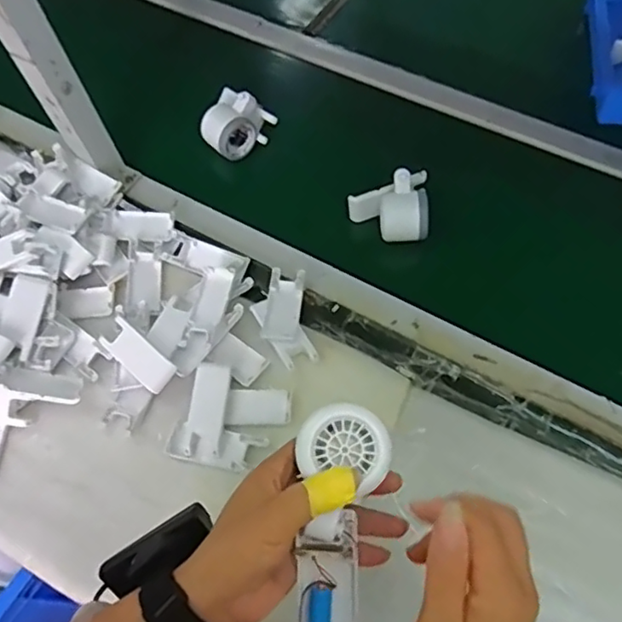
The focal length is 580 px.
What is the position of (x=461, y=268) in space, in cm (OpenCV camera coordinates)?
(22.5, -6.2, 86.9)

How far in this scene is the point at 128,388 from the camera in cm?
64.0

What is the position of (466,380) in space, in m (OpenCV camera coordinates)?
(0.170, 0.076, 0.627)

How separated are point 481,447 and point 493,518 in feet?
0.926

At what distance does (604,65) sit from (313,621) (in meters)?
0.808

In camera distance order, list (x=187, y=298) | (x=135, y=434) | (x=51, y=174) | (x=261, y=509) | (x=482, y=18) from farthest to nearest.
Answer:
1. (x=482, y=18)
2. (x=51, y=174)
3. (x=187, y=298)
4. (x=135, y=434)
5. (x=261, y=509)

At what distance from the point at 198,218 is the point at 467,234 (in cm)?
38.8

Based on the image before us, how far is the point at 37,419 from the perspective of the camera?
0.650 metres

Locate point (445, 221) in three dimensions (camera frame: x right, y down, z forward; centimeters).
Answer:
(19.9, -13.1, 86.5)

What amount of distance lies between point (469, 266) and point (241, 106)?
0.394m

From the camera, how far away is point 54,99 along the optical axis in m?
0.702

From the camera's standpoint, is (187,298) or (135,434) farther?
(187,298)

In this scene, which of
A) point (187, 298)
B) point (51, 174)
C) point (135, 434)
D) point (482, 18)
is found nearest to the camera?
point (135, 434)

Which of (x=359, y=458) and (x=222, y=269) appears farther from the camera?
(x=222, y=269)

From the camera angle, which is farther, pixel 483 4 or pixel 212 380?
pixel 483 4

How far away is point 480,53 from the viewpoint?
3.215ft

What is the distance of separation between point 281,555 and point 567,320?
621mm

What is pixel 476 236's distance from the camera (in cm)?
85.9

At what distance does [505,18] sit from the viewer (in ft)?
3.182

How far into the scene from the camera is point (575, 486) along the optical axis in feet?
1.807

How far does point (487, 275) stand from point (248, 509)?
2.040ft

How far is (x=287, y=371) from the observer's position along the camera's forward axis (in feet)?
2.070

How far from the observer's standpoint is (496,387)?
619 millimetres
